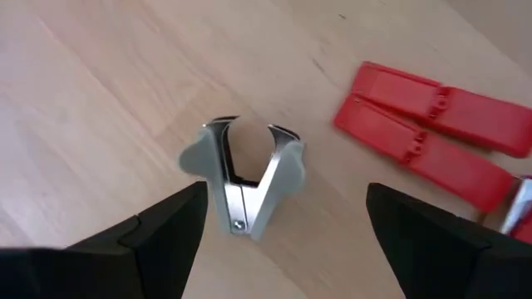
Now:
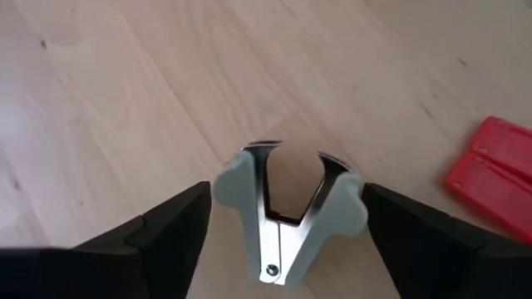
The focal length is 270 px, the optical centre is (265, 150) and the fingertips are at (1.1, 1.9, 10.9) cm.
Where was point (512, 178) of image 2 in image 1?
[381, 111]
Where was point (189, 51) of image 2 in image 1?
[108, 43]
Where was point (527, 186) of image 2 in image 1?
[392, 115]
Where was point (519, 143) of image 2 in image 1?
[386, 81]
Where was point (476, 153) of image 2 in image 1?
[355, 95]
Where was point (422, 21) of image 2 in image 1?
out of view
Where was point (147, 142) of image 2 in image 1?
[88, 131]
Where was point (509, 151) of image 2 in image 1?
[379, 89]
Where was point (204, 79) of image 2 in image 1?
[127, 66]
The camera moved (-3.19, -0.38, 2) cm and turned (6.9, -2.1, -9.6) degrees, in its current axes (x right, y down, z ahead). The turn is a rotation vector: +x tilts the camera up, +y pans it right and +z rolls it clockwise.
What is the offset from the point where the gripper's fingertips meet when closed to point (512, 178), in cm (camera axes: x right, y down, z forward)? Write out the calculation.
In image 1: (381, 111)
Lens distortion: small
Without the rotation = (381, 111) rotated by (-6.9, 2.1, 9.6) degrees = (394, 164)
Shift in x = 394 - 512 = -118 px
Pixels from centre = 394 - 265 = 129 px
Depth = (focal length × move right - pixels from centre × move ahead) / shift = (270 × (-3.19) - 129 × 2) / (-118) = (-861.3 - 258) / (-118) = -1119.3 / (-118) = 9.5 cm
Right of the camera = (x - centre x) × depth / focal length = (512 - 265) × 9.5 / 270 = 8.7 cm
Down from the camera = (y - centre y) × depth / focal length = (178 - 150) × 9.5 / 270 = 1.0 cm
Offset = (right, down, depth) - fingertips = (8.7, 1.0, 9.5) - (1.1, 1.9, 10.9) = (7.6, -0.9, -1.4) cm
Between the fingers? no
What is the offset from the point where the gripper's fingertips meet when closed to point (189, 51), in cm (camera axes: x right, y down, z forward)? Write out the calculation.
In image 1: (108, 43)
Lens distortion: small
Without the rotation = (108, 43) rotated by (-6.9, 2.1, 9.6) degrees = (143, 59)
Shift in x = 143 - 189 = -46 px
Pixels from centre = 143 - 265 = -122 px
Depth = (focal length × move right - pixels from centre × move ahead) / shift = (270 × (-3.19) - (-122) × 2) / (-46) = (-861.3 - (-244)) / (-46) = -617.3 / (-46) = 13.4 cm
Right of the camera = (x - centre x) × depth / focal length = (189 - 265) × 13.4 / 270 = -3.8 cm
Down from the camera = (y - centre y) × depth / focal length = (51 - 150) × 13.4 / 270 = -4.9 cm
Offset = (right, down, depth) - fingertips = (-3.8, -4.9, 13.4) - (1.1, 1.9, 10.9) = (-4.9, -6.8, 2.5) cm
Between the fingers? no
